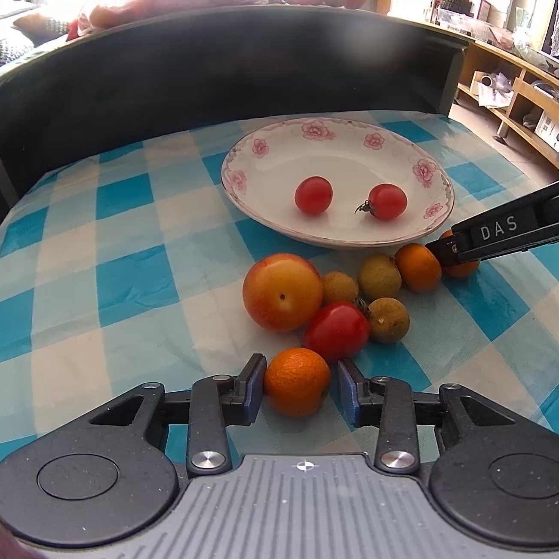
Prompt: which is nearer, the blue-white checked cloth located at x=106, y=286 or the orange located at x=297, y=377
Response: The orange

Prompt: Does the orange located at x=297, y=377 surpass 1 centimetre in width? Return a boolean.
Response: True

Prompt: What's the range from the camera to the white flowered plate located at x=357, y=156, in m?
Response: 0.290 metres

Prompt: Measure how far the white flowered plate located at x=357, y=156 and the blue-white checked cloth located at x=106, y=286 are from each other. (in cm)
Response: 24.7 centimetres

